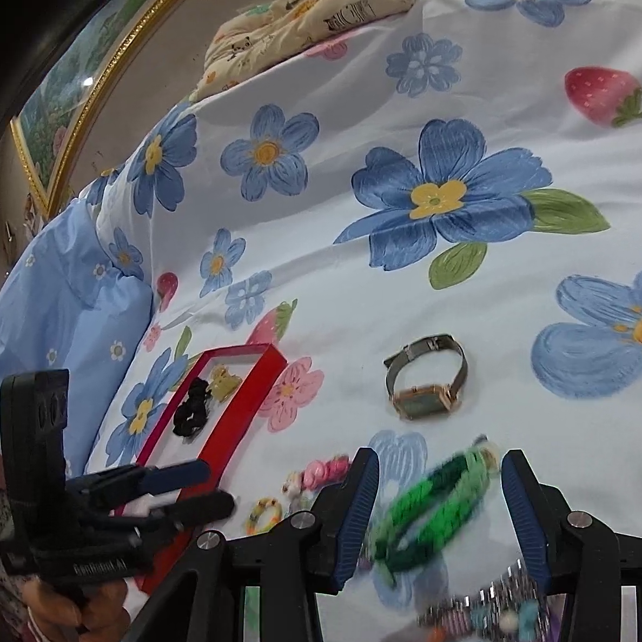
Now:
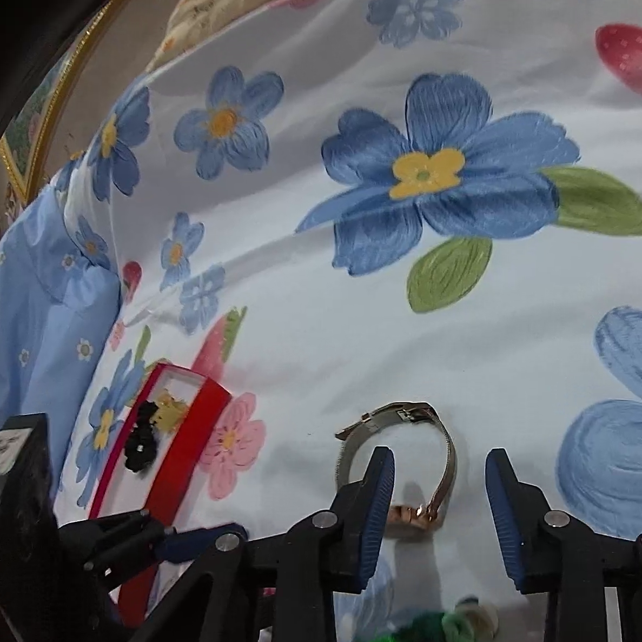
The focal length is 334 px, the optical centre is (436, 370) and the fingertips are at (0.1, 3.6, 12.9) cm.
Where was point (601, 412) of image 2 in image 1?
[557, 327]
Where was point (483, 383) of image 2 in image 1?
[482, 323]
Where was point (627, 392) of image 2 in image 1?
[577, 321]
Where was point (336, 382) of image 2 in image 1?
[381, 334]
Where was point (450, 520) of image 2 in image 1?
[465, 401]
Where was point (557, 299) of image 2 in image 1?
[531, 275]
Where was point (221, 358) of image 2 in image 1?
[276, 337]
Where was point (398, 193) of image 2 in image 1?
[417, 215]
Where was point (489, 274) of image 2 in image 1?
[485, 263]
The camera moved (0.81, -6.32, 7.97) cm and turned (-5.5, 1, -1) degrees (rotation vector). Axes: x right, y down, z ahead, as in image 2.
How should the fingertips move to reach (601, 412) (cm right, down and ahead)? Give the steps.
Match in image 1: (557, 327)
Lens distortion: noticeable, but triangulation still works here
With the camera's turn undone = (557, 327) rotated by (5.5, -1, 1) degrees = (553, 296)
Shift in y = 296 - 412 = -116 px
Pixels from centre = 296 - 370 = -74 px
Depth = (focal length * move down - pixels from centre * move ahead) / shift = (334 * (-6.32) - (-74) * 7.97) / (-116) = (-2110.88 - (-589.78)) / (-116) = -1521.1 / (-116) = 13.1 cm
Right of the camera ~ 7.1 cm
Down from the camera ~ 1.8 cm
Offset = (right, down, depth) - fingertips = (7.1, 1.8, 13.1) - (0.1, 3.6, 12.9) = (7.0, -1.8, 0.2) cm
Between the fingers? no
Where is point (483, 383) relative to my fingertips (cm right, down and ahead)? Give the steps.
Match in image 1: (482, 323)
Lens distortion: small
With the camera's turn undone = (482, 323) rotated by (5.5, -1, 1) degrees = (478, 291)
Shift in y = 291 - 383 = -92 px
Pixels from centre = 291 - 370 = -79 px
Depth = (focal length * move down - pixels from centre * move ahead) / shift = (334 * (-6.32) - (-79) * 7.97) / (-92) = (-2110.88 - (-629.63)) / (-92) = -1481.25 / (-92) = 16.1 cm
Right of the camera = (x - centre x) * depth / focal length = (483 - 436) * 16.1 / 334 = 2.3 cm
Down from the camera = (y - centre y) * depth / focal length = (383 - 370) * 16.1 / 334 = 0.6 cm
Offset = (right, down, depth) - fingertips = (2.3, 0.6, 16.1) - (0.1, 3.6, 12.9) = (2.2, -3.0, 3.2) cm
Between the fingers? no
